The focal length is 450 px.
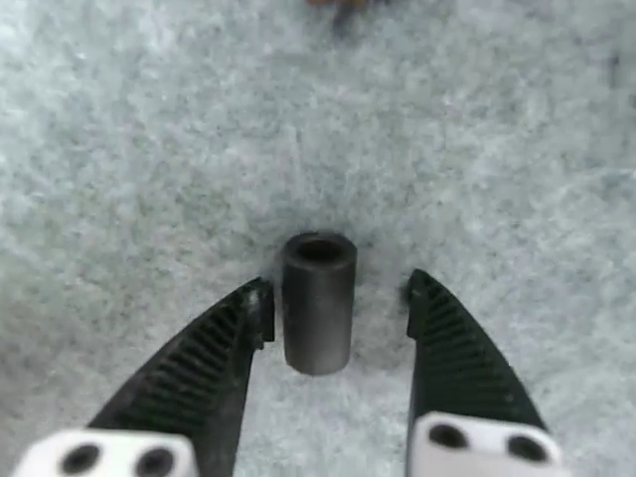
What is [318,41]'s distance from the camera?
3.32 inches

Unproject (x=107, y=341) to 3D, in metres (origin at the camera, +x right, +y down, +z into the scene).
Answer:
(-0.058, 0.031, 0.128)

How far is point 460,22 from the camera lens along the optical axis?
0.268ft

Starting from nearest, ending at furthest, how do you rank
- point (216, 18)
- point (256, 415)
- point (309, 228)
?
point (216, 18) < point (309, 228) < point (256, 415)

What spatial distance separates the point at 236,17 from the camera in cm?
8.3

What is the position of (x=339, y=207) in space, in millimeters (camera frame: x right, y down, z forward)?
(6, -5, 101)

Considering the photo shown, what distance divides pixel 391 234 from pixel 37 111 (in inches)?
3.17

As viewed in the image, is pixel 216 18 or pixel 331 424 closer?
pixel 216 18

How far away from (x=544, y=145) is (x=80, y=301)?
11.8 centimetres

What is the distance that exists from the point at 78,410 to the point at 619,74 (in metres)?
0.17

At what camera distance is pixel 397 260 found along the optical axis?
10.8cm

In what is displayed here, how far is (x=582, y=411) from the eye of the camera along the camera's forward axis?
0.440 feet

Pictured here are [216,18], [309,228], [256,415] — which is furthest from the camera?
[256,415]

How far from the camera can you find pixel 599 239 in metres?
0.10

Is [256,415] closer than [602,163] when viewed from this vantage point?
No

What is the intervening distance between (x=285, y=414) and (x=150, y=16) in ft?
0.37

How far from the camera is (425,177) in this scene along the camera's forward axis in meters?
0.10

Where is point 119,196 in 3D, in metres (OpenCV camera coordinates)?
(-0.045, -0.008, 0.104)

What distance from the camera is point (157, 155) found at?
0.324ft

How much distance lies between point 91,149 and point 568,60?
9.8cm

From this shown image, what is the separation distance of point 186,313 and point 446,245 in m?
0.07

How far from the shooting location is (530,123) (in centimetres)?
9.1
